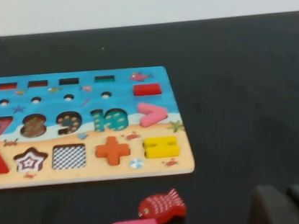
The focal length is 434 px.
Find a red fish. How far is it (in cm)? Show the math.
Position in the image: (161, 206)
Edges: (140, 216), (182, 200)
Apparent size = √((182 - 140)² + (216 - 200)²) = 45 px
Physical size ≈ 4.1 cm
Depth = focal length · physical size / apparent size = 434 · 4.1 / 45 = 39.5 cm
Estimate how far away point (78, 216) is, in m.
0.404
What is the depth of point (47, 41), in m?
0.656
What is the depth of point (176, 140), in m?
0.474
